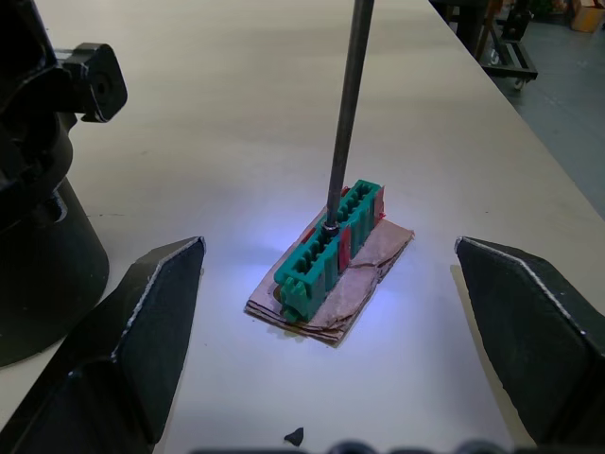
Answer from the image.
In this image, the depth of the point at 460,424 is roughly 78 mm.
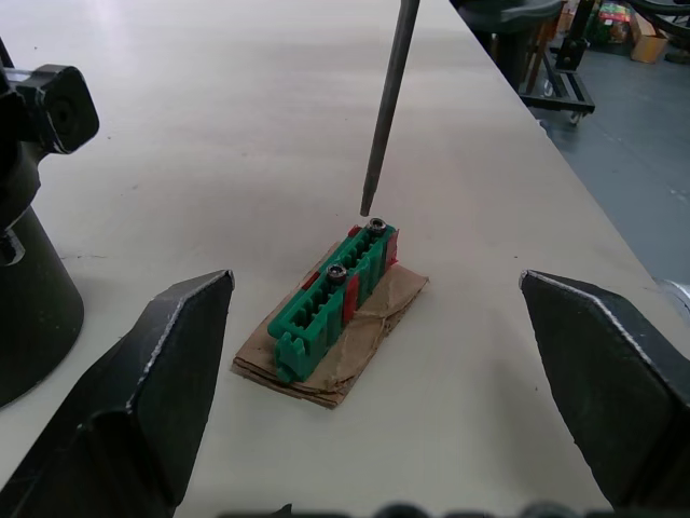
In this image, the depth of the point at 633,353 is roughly 63 mm.
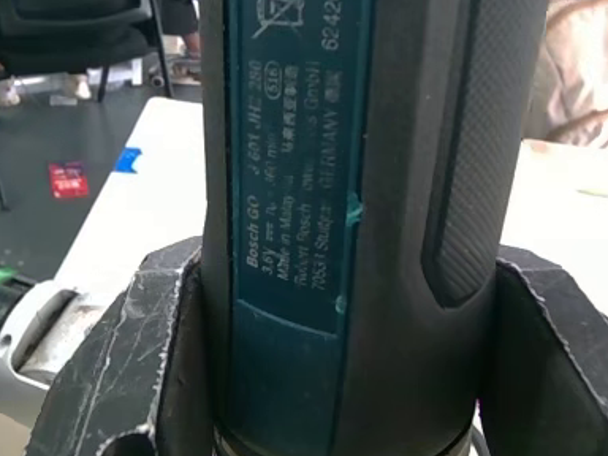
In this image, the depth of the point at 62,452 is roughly 58 mm.
